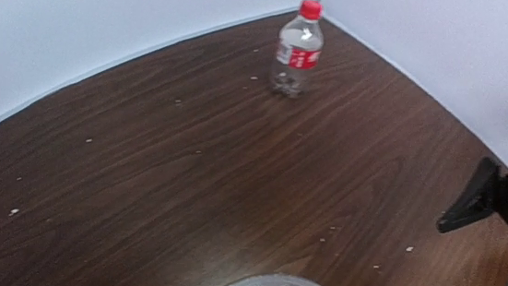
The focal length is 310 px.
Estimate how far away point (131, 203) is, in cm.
33.4
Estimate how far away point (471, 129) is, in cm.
58.5
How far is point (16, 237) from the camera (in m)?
0.273
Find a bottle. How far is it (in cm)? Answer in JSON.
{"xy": [301, 35], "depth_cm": 40.4}
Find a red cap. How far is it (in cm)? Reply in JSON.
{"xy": [311, 9], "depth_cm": 37.3}
